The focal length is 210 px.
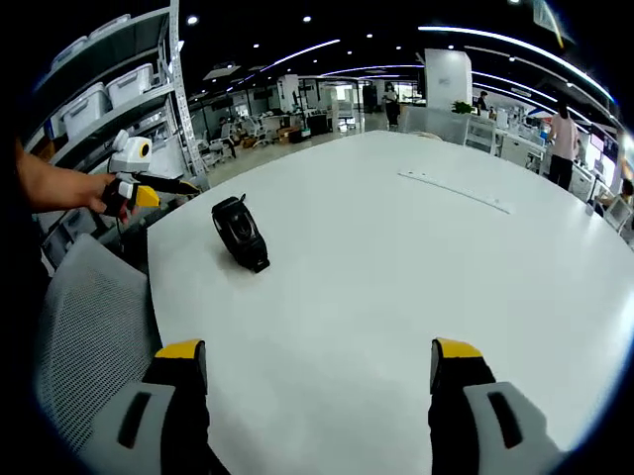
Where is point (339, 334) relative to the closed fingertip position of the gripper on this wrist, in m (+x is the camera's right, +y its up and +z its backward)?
(0.014, -0.026, -0.065)

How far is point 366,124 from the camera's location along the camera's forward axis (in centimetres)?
477.4

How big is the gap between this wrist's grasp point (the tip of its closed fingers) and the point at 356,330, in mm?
76

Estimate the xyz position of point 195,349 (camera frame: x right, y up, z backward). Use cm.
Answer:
(-6.6, -5.5, -8.6)

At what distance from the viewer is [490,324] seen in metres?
0.16

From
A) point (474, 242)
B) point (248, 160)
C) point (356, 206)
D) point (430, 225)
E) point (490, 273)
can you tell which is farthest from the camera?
point (248, 160)

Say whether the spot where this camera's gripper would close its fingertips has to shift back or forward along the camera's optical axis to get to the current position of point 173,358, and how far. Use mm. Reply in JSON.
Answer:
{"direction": "back", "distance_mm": 52}

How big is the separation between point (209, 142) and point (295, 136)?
2.29 meters

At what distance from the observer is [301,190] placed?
1.482 feet

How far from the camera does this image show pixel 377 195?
0.40 metres

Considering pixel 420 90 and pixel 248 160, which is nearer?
pixel 248 160

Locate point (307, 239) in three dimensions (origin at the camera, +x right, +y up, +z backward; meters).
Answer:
(-0.020, 0.007, -0.311)

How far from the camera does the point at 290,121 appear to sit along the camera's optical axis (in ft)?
14.55

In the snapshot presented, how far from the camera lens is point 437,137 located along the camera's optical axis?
86.4 cm

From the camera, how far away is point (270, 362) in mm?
173

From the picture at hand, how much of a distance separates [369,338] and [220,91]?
6803mm

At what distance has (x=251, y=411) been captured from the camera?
13.4cm

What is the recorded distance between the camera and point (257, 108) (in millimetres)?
4999

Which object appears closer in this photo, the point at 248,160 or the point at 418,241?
the point at 418,241

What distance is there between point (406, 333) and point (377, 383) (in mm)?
57

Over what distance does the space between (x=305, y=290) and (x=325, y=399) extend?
0.13 metres

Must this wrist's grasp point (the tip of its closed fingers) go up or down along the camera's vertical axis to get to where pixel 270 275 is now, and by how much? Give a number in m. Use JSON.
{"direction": "up", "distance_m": 0.022}

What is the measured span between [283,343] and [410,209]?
299 millimetres

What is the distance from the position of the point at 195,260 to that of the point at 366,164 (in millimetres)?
484

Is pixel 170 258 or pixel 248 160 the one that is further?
pixel 248 160

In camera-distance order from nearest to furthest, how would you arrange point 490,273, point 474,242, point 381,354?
point 381,354 → point 490,273 → point 474,242

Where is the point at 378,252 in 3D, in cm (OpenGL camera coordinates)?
(7.7, -1.1, -27.1)
